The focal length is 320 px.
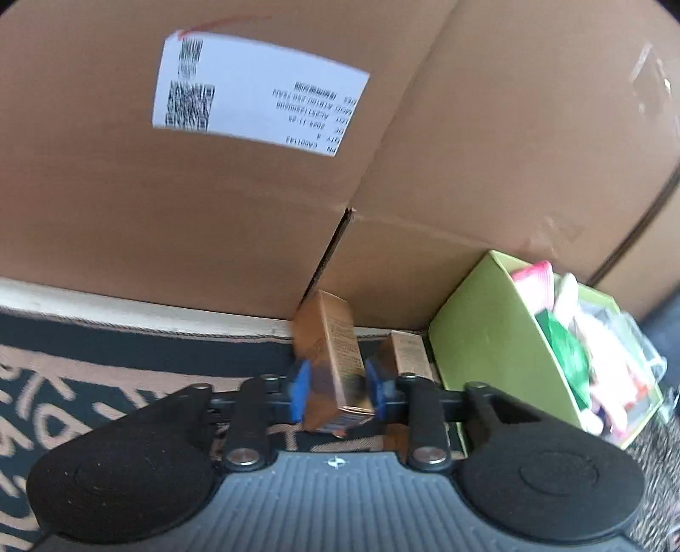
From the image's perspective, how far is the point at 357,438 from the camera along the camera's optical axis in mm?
165

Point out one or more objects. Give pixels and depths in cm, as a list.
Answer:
- large cardboard box (213, 212): 14.9 cm
- green box (480, 336): 19.1 cm

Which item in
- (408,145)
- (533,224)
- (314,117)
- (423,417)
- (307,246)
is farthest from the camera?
(533,224)

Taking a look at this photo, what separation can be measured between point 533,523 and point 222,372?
0.526 ft

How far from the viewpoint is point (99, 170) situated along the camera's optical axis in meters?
0.112

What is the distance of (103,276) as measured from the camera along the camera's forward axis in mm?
155

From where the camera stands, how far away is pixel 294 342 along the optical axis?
7.71 inches

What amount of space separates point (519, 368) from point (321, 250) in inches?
5.34

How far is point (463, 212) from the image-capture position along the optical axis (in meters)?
0.189

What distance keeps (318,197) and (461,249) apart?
0.112 meters

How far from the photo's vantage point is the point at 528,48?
0.106 metres

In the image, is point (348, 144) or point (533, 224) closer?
point (348, 144)

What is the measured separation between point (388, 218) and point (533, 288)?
12.1 centimetres

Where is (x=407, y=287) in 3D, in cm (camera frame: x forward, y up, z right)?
(22.5, 0.0, 5.1)

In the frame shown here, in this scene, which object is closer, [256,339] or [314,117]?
[314,117]

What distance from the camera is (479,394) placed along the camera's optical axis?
0.293 feet

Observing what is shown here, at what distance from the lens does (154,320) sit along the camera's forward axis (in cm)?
16.2

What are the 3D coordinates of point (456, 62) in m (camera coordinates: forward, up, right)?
(0.113, 0.106, 0.056)
